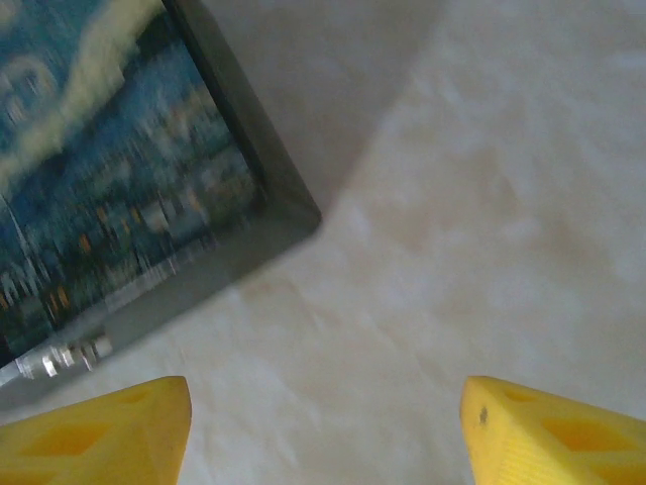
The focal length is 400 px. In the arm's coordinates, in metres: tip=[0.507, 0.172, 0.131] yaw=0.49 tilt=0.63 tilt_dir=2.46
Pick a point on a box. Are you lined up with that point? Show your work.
Box: at (151, 186)
Where the gripper would land, going straight down: (387, 341)
Gap right in the picture ≈ -0.075 m
Gap up in the picture ≈ 0.065 m
Picture right, in the arm's axes = (cos(yaw), sin(yaw)) = (cos(0.49), sin(0.49)) = (0.882, 0.471)
Picture up, in the arm's axes = (-sin(yaw), cos(yaw)) = (-0.471, 0.882)
Move = gap right * picture right + gap up * picture up = -0.075 * (0.882, 0.471) + 0.065 * (-0.471, 0.882) = (-0.097, 0.022) m
New position = tip + move = (0.507, 0.172) + (-0.097, 0.022) = (0.410, 0.194) m
Length of the move = sqrt((-0.097)^2 + 0.022^2) = 0.099 m
Lined up (within 0.02 m)? 0.099 >= 0.02, so no
